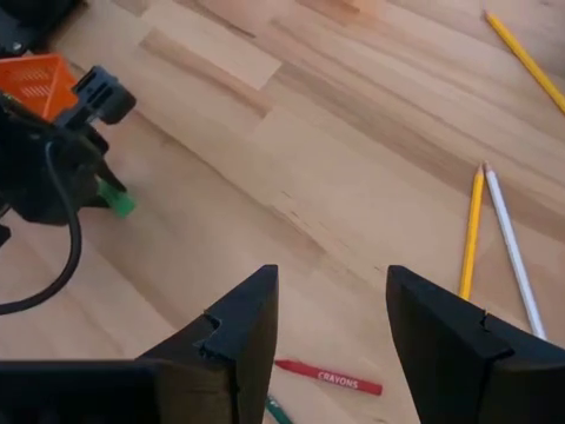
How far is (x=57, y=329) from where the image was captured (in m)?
0.379

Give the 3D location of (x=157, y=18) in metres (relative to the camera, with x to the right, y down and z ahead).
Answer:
(-0.153, -0.238, 0.476)

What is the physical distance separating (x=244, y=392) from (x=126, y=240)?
0.356 meters

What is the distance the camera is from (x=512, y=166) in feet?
1.047

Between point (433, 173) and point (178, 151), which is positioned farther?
point (178, 151)

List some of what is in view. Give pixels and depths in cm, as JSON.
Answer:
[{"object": "red crayon", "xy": [325, 377], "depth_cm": 30.2}, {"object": "whitish pencil", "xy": [512, 250], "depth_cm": 29.6}, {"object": "yellow pencil", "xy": [471, 230], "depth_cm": 30.9}, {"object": "orange-tipped pencil", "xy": [545, 81], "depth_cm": 33.0}]

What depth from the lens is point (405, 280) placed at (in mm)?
92

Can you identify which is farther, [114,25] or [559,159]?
[114,25]

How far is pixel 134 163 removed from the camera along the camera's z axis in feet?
1.369

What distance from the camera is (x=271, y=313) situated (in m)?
0.090

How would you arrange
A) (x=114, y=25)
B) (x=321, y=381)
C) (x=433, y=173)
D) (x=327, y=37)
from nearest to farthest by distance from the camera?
(x=321, y=381)
(x=433, y=173)
(x=327, y=37)
(x=114, y=25)

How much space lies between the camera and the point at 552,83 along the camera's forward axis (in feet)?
1.092

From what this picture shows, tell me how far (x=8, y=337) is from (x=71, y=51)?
0.345 meters

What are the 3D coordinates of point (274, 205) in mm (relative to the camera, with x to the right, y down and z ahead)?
(-7, -6, 362)

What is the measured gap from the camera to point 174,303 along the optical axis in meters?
0.357

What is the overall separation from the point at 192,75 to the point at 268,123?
11.6cm

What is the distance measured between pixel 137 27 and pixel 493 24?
40.6 centimetres

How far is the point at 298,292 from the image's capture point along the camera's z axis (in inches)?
13.05
